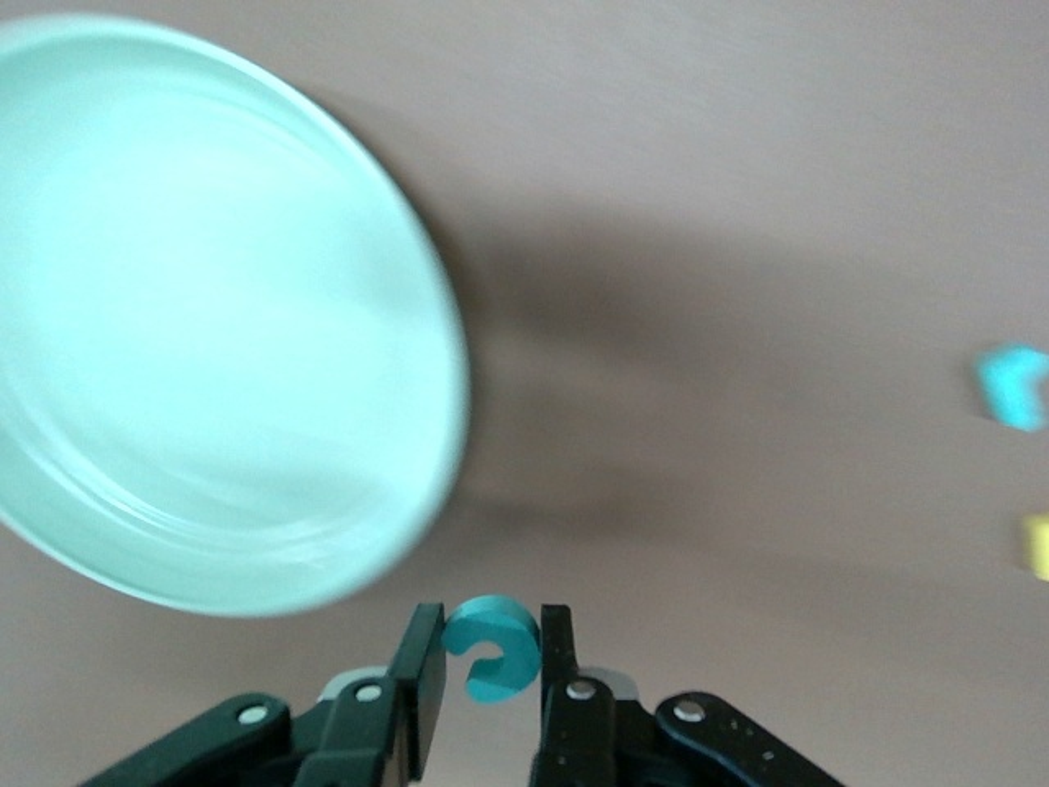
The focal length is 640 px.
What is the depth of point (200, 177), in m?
0.20
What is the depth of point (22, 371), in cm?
22.7
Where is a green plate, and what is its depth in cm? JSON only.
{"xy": [199, 310], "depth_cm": 21.9}
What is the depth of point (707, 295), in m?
0.21
